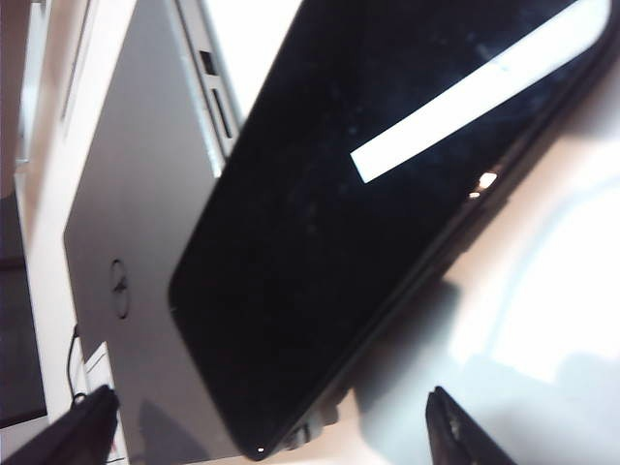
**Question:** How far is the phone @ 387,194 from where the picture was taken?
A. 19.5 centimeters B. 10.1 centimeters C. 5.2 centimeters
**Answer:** B.

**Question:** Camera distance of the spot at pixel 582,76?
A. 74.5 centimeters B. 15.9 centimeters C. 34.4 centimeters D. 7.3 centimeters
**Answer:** D.

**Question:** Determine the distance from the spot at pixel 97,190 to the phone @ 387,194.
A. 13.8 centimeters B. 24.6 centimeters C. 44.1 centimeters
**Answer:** B.

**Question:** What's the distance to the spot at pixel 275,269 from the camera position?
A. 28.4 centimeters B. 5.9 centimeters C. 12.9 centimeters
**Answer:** C.

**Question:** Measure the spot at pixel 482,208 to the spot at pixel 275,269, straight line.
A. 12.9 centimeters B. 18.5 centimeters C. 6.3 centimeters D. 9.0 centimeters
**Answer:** C.

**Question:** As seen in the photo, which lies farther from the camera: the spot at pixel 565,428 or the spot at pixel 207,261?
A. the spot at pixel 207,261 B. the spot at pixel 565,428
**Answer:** A.

